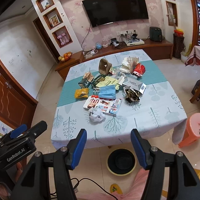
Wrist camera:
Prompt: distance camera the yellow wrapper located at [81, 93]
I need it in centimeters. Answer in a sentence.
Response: Measured from the camera, the yellow wrapper located at [81, 93] is 49.3 cm away.

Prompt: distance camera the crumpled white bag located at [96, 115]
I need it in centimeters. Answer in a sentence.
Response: Measured from the camera, the crumpled white bag located at [96, 115] is 37.1 cm away.

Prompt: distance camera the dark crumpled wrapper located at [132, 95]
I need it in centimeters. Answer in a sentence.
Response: Measured from the camera, the dark crumpled wrapper located at [132, 95] is 36.2 cm away.

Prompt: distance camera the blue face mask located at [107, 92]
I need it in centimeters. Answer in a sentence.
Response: Measured from the camera, the blue face mask located at [107, 92] is 42.7 cm away.

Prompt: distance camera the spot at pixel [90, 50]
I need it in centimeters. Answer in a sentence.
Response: Measured from the camera, the spot at pixel [90, 50] is 176.3 cm away.

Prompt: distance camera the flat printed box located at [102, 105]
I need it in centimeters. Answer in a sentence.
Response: Measured from the camera, the flat printed box located at [102, 105] is 42.7 cm away.

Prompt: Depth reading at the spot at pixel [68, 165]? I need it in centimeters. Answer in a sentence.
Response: The depth of the spot at pixel [68, 165] is 6.6 cm.

